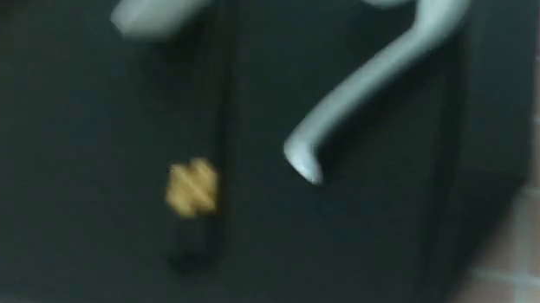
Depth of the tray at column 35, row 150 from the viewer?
about 14.1 in
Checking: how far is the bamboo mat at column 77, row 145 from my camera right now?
not found
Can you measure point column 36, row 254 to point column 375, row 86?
about 6.0 in
